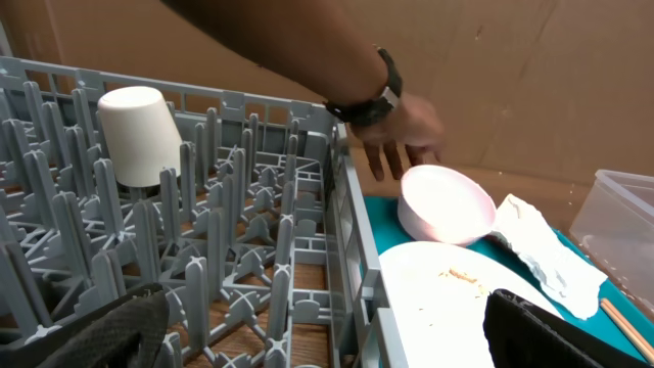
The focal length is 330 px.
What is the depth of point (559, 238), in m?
0.444
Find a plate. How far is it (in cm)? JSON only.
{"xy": [434, 272], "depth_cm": 33.2}
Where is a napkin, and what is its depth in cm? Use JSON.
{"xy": [570, 280], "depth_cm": 35.2}
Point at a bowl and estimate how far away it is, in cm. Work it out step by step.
Location: (451, 200)
Edges: (399, 199), (495, 211)
Size in the image = √((495 - 399)² + (211 - 199)²) = 97 px
Actual size ≈ 10.7 cm
Distance = focal length × actual size / size in the image = 330 × 10.7 / 97 = 36.4 cm
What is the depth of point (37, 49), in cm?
55.2
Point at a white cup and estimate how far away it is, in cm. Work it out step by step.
Location: (141, 134)
Edges: (130, 87), (154, 184)
Size in the image = √((154 - 130)² + (184 - 87)²) = 100 px
Actual size ≈ 10.1 cm
Distance = focal length × actual size / size in the image = 330 × 10.1 / 100 = 33.3 cm
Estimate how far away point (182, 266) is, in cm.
29.0
